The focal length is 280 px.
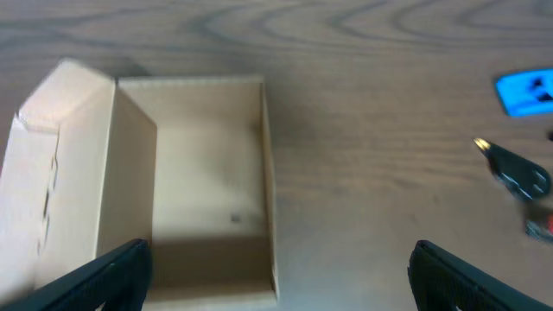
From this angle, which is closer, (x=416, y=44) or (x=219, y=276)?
(x=219, y=276)

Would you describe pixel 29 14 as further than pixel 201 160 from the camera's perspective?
Yes

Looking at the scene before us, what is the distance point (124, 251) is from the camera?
8.1 cm

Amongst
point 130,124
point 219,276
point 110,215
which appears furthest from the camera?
point 219,276

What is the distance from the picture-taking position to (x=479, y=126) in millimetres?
374

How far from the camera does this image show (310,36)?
39.9 centimetres

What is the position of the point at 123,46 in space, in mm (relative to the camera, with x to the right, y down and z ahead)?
(-209, -148, 375)

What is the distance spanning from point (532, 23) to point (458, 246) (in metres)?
0.38

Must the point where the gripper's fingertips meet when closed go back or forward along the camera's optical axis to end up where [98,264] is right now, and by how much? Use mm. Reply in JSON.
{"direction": "back", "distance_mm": 22}

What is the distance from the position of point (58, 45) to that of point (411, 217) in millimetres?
504

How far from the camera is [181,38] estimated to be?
15.14 inches

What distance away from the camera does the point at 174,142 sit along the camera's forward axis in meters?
0.34

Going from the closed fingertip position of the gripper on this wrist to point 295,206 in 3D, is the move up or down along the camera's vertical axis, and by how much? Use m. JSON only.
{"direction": "down", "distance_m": 0.024}

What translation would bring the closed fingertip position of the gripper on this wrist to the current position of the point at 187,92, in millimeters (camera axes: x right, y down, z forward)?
(-87, -96, 178)

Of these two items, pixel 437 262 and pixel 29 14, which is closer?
pixel 437 262

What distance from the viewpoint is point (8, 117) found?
0.34 metres

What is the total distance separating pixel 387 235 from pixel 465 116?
0.658 ft

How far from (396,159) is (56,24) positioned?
48.7cm

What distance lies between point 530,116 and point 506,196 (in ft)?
0.42

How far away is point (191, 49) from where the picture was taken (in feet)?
1.25

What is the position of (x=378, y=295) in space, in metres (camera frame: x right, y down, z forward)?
(0.109, 0.153, 0.305)

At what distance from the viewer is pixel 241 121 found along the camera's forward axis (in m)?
0.35

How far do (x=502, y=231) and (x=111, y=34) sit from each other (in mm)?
563

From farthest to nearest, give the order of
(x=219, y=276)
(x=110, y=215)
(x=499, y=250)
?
1. (x=499, y=250)
2. (x=219, y=276)
3. (x=110, y=215)

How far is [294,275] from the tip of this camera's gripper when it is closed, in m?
0.23

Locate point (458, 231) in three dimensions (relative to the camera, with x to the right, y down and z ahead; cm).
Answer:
(21.4, 8.9, 33.1)

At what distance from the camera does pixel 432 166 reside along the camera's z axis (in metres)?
0.35
